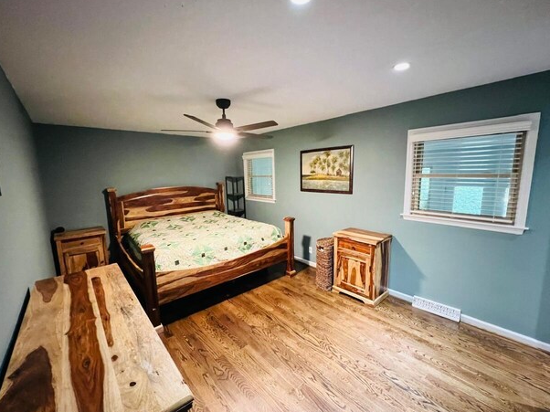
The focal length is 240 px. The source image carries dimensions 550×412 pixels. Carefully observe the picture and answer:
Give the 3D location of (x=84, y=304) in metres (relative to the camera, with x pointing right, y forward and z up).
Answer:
(-1.16, 1.43, -0.60)

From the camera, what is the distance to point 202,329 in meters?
2.42

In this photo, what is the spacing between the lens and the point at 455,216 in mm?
2503

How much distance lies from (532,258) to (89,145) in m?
5.53

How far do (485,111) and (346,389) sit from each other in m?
2.69

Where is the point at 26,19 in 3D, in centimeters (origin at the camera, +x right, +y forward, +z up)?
(-121, 115, 91)

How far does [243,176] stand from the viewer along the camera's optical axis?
5.18 meters

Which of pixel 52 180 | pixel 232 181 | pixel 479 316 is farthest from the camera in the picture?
pixel 232 181

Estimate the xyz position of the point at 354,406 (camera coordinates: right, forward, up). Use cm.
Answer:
(54, 163, -137)

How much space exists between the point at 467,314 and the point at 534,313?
503 mm

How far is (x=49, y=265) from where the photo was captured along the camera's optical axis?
277 centimetres

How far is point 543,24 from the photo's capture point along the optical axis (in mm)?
1309

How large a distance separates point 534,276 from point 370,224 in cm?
152

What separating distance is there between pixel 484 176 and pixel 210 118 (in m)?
3.14

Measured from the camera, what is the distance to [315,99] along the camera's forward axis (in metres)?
2.53

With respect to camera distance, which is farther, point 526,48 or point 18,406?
point 526,48

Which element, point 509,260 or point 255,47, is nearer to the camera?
point 255,47

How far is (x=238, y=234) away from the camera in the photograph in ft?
10.5

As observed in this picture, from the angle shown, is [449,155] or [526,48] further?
[449,155]

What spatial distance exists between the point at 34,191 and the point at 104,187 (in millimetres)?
1406

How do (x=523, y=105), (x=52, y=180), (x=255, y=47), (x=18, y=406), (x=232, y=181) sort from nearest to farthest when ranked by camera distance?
(x=18, y=406)
(x=255, y=47)
(x=523, y=105)
(x=52, y=180)
(x=232, y=181)

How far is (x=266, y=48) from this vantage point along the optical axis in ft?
4.90

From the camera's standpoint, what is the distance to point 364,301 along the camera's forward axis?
2868mm
